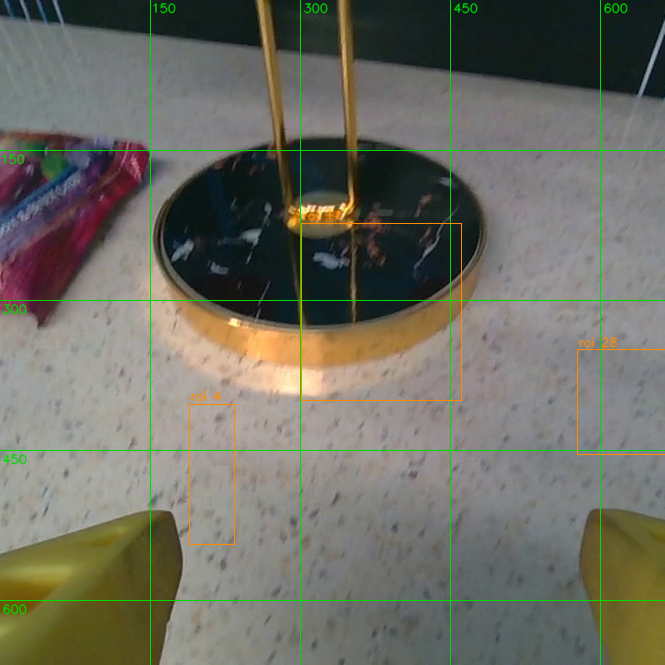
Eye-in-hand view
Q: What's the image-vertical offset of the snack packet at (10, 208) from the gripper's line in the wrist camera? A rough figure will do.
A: 2 centimeters up.
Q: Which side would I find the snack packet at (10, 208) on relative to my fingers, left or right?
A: Left.
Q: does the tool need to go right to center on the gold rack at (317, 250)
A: No.
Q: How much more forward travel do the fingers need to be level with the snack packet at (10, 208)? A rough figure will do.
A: About 17 centimeters.
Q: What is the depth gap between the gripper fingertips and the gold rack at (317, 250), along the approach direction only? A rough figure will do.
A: About 16 centimeters.
